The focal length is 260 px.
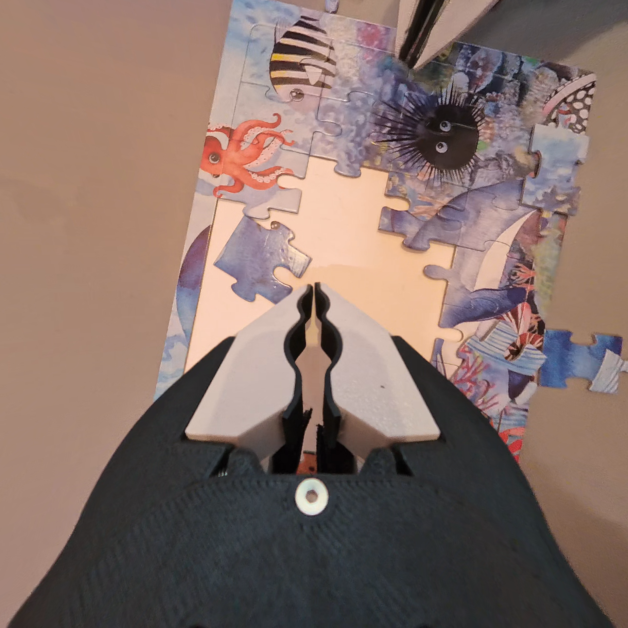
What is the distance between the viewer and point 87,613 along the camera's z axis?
0.037 meters

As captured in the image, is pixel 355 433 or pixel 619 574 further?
pixel 619 574

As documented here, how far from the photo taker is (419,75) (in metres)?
0.154

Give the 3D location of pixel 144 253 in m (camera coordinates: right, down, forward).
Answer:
(-0.098, -0.035, 0.152)

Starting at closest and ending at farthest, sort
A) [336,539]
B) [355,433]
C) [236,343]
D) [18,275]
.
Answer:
[336,539] < [355,433] < [236,343] < [18,275]

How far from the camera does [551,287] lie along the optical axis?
15.6cm

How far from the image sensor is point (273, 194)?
152 mm

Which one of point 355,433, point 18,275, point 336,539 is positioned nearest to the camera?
point 336,539

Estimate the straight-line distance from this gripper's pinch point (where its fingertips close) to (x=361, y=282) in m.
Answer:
0.028

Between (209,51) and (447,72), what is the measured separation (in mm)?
138

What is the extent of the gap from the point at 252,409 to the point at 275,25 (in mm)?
209

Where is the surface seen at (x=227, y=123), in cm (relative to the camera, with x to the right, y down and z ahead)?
(-5.0, -11.0, 15.2)

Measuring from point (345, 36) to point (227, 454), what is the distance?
21.8 cm

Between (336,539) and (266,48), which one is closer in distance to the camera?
(336,539)

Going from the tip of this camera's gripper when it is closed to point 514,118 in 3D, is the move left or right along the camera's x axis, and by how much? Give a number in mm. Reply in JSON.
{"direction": "right", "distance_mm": 117}

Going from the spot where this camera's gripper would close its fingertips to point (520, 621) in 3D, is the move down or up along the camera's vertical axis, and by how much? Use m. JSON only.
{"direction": "down", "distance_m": 0.058}

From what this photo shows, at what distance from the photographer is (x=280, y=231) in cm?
15.3

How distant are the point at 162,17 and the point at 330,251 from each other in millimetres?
164

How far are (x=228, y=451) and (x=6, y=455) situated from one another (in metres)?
0.187

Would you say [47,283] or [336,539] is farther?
[47,283]

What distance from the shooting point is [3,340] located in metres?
0.150

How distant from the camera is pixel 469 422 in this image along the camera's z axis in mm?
66

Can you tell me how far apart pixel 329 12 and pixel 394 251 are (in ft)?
0.468

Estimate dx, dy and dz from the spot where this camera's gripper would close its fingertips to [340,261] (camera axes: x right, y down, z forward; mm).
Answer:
(16, -15, 2)

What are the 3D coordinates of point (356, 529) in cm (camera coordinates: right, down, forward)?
(0.7, 3.7, 4.5)

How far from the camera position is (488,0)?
9.4cm

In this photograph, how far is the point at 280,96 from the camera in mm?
152
